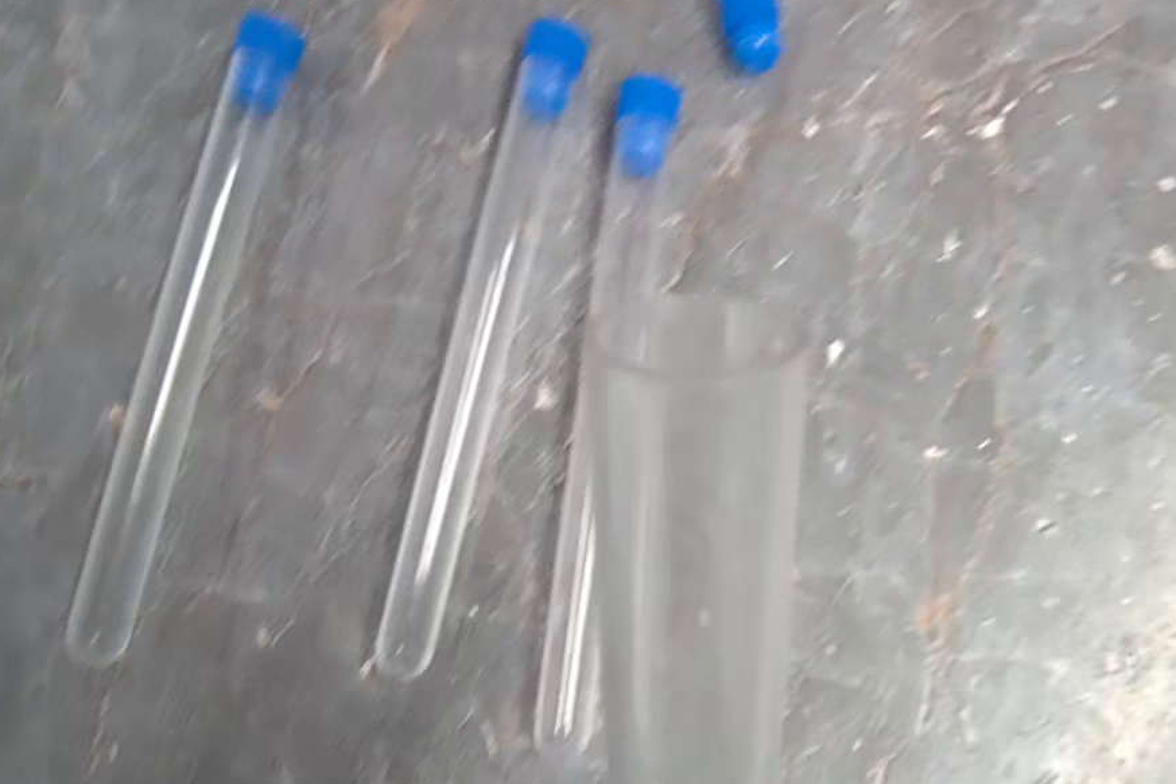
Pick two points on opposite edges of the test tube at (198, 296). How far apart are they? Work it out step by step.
Real size ≈ 16.3 cm
Endpoints: (90, 663), (280, 20)
Size in pixels = √((280 - 90)² + (663 - 20)²) = 670 px
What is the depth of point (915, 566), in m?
0.224
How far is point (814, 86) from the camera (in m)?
0.244
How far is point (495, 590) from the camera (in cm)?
22.7
